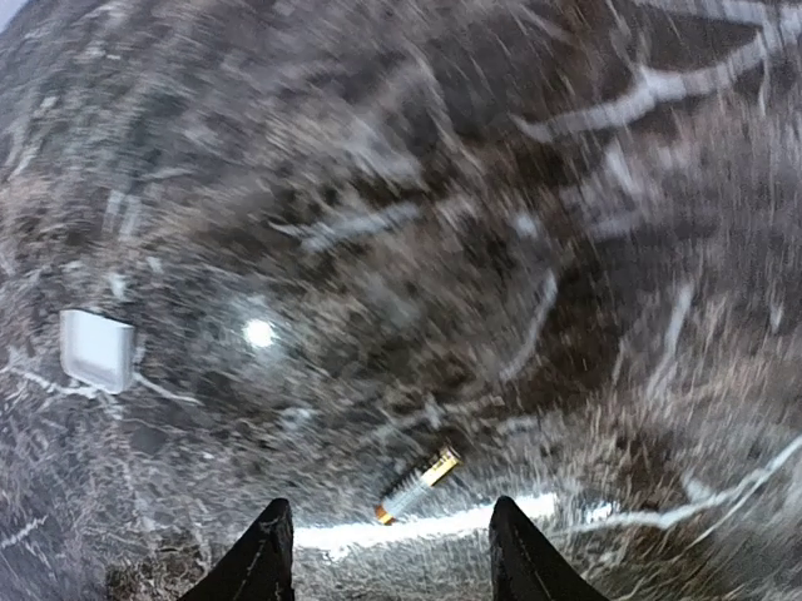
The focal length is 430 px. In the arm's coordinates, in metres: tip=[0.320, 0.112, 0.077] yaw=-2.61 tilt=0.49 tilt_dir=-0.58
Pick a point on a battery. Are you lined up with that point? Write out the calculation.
Battery: at (416, 482)
Where the gripper would land: (430, 436)
Gap right in the picture ≈ -0.003 m
Gap up in the picture ≈ -0.015 m
Picture right, in the arm's axes = (cos(yaw), sin(yaw)) = (cos(-2.61), sin(-2.61)) = (-0.862, -0.507)
Picture up, in the arm's axes = (-sin(yaw), cos(yaw)) = (0.507, -0.862)
Move = gap right · picture right + gap up · picture up = -0.003 · (-0.862, -0.507) + (-0.015) · (0.507, -0.862) = (-0.005, 0.014) m
Goal = tip + move = (0.320, 0.112) + (-0.005, 0.014) = (0.315, 0.126) m
Length of the move = √((-0.005)² + 0.014²) = 0.015 m
Lined up (within 0.02 m)? 0.015 < 0.02, so yes
